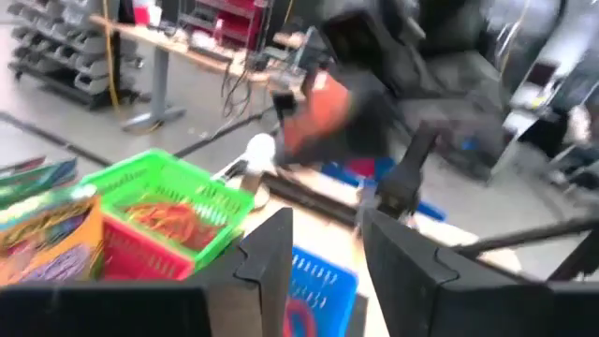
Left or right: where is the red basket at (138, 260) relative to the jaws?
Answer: Left
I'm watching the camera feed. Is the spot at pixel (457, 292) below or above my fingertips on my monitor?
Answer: Below
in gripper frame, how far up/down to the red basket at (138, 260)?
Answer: Down 10.7 cm
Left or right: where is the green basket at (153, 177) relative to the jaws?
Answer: Left
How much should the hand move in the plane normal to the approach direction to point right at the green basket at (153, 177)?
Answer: Left 19.8 cm, down 8.1 cm
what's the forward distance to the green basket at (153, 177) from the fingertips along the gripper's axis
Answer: 25.5 cm
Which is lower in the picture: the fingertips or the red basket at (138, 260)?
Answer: The red basket at (138, 260)
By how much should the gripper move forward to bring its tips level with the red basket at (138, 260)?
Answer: 12.3 cm
